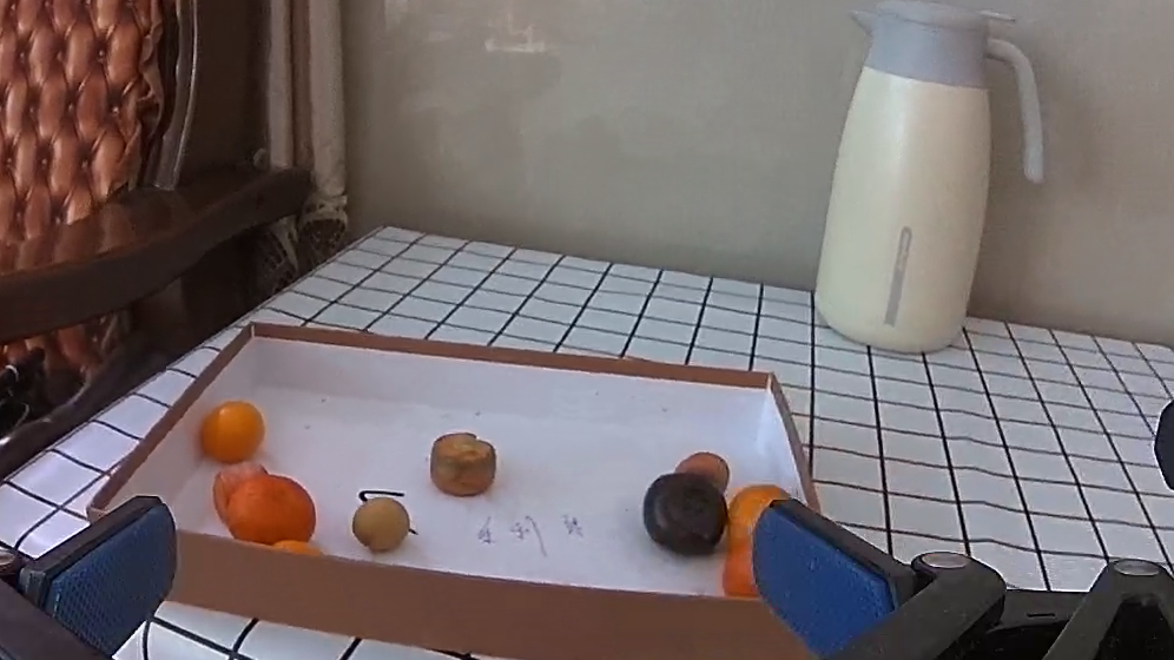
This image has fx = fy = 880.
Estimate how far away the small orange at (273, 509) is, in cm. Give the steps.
Physical size ≈ 4.3 cm
Edges: (225, 509), (314, 509)
Size in the image = 314 − 225 = 89 px
Depth = focal length × physical size / size in the image = 880 × 4.3 / 89 = 42.5 cm
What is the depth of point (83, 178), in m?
0.760
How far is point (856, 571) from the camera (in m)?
0.102
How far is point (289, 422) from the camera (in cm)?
53.0
